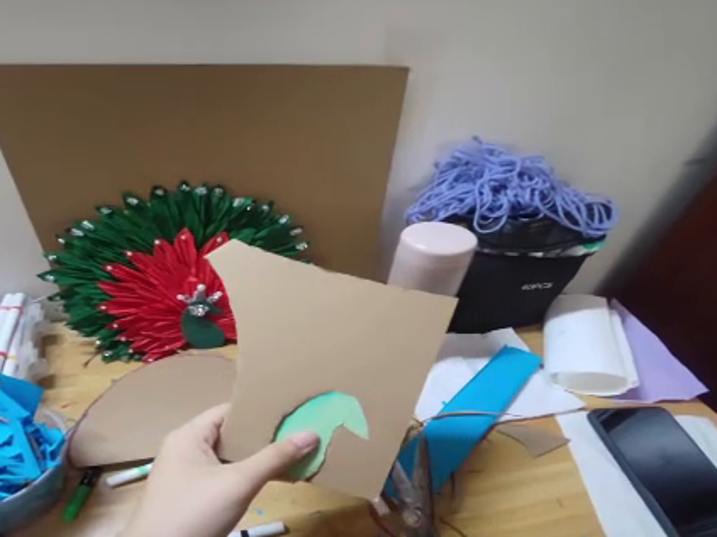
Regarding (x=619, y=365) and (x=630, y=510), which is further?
(x=619, y=365)

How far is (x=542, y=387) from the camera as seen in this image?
50.4 cm

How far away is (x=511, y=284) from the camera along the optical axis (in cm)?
53.4

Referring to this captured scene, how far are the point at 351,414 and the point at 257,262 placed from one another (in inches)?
5.00

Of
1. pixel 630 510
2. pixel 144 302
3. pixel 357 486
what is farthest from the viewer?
pixel 144 302

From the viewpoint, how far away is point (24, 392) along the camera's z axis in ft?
1.113

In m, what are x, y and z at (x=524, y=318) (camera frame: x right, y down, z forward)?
(0.170, 0.071, 0.572)

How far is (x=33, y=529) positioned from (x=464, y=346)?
42.4 cm

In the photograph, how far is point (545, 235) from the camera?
1.626 feet

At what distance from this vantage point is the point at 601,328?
1.844 ft

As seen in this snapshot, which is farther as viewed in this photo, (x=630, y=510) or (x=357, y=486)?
(x=630, y=510)

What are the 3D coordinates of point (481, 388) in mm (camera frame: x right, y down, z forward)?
(112, 148, 490)

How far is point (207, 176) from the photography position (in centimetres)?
45.5

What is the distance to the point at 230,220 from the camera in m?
0.475

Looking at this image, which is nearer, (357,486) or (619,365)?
(357,486)

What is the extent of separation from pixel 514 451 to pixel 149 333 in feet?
1.149

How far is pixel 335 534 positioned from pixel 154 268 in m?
0.322

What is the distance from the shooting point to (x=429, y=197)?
509 mm

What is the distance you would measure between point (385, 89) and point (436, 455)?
38.0 cm

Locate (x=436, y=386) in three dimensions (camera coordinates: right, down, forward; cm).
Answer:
(7.2, 14.7, 49.4)

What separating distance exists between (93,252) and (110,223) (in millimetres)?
36

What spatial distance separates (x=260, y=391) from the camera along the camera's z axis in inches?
10.87

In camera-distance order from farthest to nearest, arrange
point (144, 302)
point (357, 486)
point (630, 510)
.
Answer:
point (144, 302) > point (630, 510) > point (357, 486)
